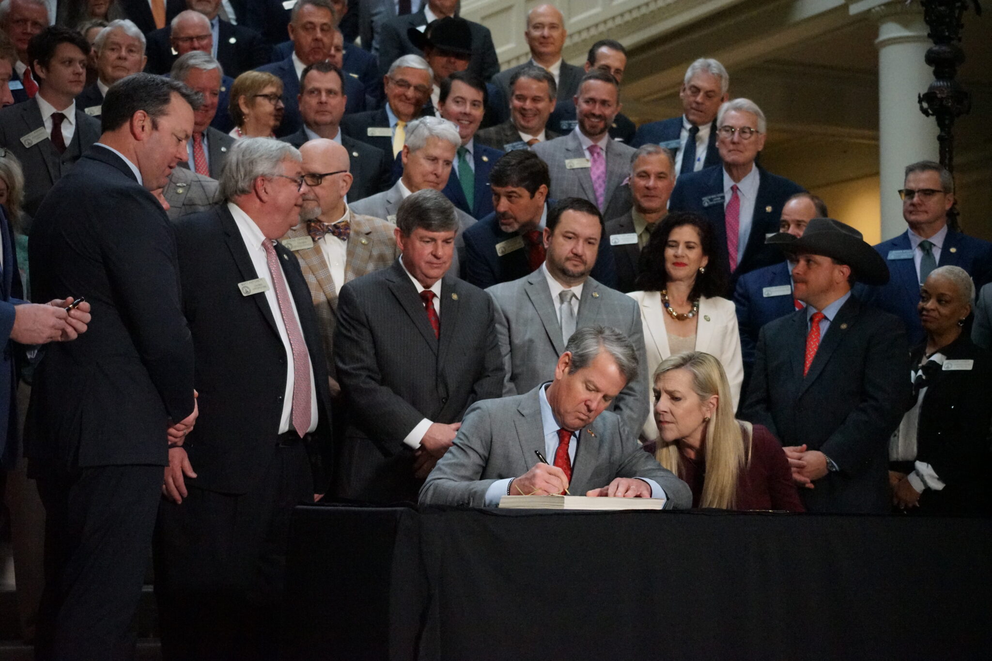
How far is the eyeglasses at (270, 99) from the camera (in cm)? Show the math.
Opposite edges: (252, 96), (281, 95)
Actual span ≈ 10.8 cm
Span in pixels = √((281 − 252)² + (96 − 95)²) = 29 px
Focal length ≈ 1920 px
Distance = focal length × actual span ÷ span in pixels = 1920 × 10.8 ÷ 29 = 715.0 cm
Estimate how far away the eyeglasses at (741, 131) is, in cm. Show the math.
Opposite edges: (716, 131), (759, 132)
Actual span ≈ 15.5 cm
Span in pixels = √((759 − 716)² + (132 − 131)²) = 43 px
Distance = focal length × actual span ÷ span in pixels = 1920 × 15.5 ÷ 43 = 692.1 cm
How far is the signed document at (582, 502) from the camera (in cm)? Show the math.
Opposite edges: (500, 501), (663, 504)
Actual span ≈ 32.5 cm
Span in pixels = √((663 − 500)² + (504 − 501)²) = 163 px
Distance = focal length × actual span ÷ span in pixels = 1920 × 32.5 ÷ 163 = 382.8 cm
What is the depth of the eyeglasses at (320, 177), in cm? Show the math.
Opposite edges: (303, 176), (347, 172)
Actual span ≈ 12.9 cm
Span in pixels = √((347 − 303)² + (176 − 172)²) = 44 px
Distance = focal length × actual span ÷ span in pixels = 1920 × 12.9 ÷ 44 = 562.9 cm
